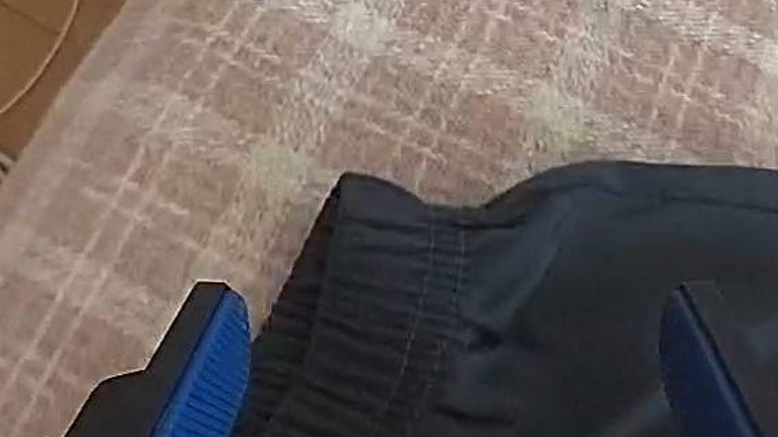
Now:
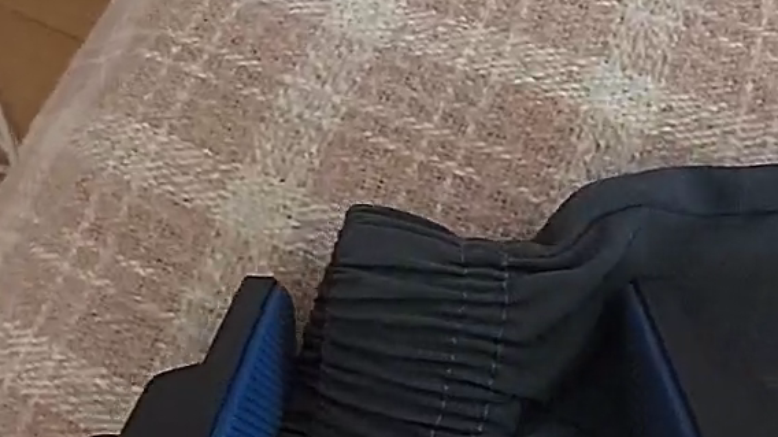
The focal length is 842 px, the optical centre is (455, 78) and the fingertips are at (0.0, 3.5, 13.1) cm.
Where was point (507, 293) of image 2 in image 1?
[464, 245]
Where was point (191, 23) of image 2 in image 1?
[223, 20]
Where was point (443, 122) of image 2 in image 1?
[421, 117]
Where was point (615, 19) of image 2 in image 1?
[556, 51]
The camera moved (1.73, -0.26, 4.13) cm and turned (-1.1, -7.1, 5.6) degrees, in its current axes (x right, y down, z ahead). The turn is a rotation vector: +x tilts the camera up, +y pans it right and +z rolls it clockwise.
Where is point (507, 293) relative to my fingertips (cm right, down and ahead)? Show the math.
Match in image 1: (464, 245)
Lens distortion: small
With the camera's turn undone = (464, 245) rotated by (1.1, 7.1, -5.6) degrees = (584, 223)
Disparity in x = 584 - 507 = 77 px
Pixels from centre = 584 - 455 = 129 px
Depth = (focal length × move right - pixels from centre × move ahead) / disparity = (842 × 1.73 - 129 × 4.13) / 77 = (1456.66 - 532.77) / 77 = 923.89 / 77 = 12.0 cm
Right of the camera = (x - centre x) × depth / focal length = (507 - 455) × 12.0 / 842 = 0.7 cm
Down from the camera = (y - centre y) × depth / focal length = (293 - 78) × 12.0 / 842 = 3.1 cm
Offset = (right, down, depth) - fingertips = (0.7, 3.1, 12.0) - (0.0, 3.5, 13.1) = (0.7, -0.4, -1.1) cm
Would the fingertips close on that exact spot? yes
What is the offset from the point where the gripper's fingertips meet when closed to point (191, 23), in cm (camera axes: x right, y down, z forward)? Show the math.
Match in image 1: (223, 20)
Lens distortion: small
With the camera's turn undone = (223, 20) rotated by (1.1, 7.1, -5.6) degrees = (327, 23)
Disparity in x = 327 - 191 = 136 px
Pixels from centre = 327 - 455 = -128 px
Depth = (focal length × move right - pixels from centre × move ahead) / disparity = (842 × 1.73 - (-128) × 4.13) / 136 = (1456.66 - (-528.64)) / 136 = 1985.3 / 136 = 14.6 cm
Right of the camera ≈ -4.8 cm
Down from the camera ≈ -1.0 cm
Offset = (right, down, depth) - fingertips = (-4.8, -1.0, 14.6) - (0.0, 3.5, 13.1) = (-4.8, -4.5, 1.5) cm
Would the fingertips close on that exact spot? no
